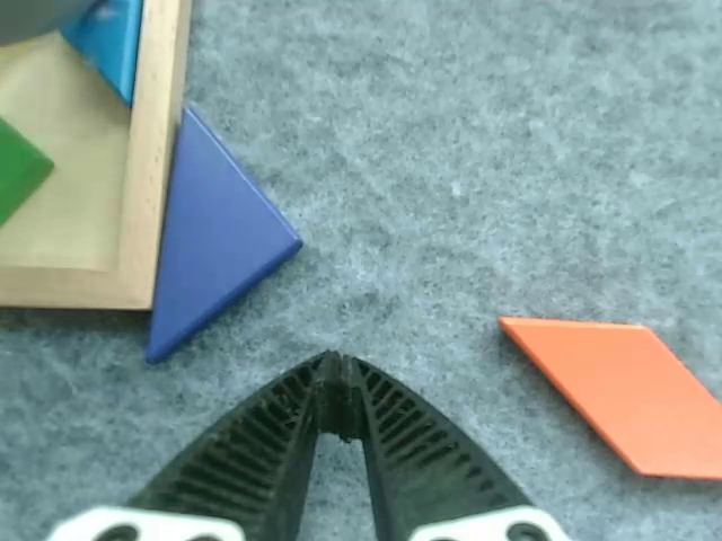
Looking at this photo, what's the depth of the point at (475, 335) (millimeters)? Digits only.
134
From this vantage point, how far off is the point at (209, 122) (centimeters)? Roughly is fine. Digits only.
14
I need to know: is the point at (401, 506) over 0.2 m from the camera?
no
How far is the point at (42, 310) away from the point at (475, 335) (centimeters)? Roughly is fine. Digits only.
11
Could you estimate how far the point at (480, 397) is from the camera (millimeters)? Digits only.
131
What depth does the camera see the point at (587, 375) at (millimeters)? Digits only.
124
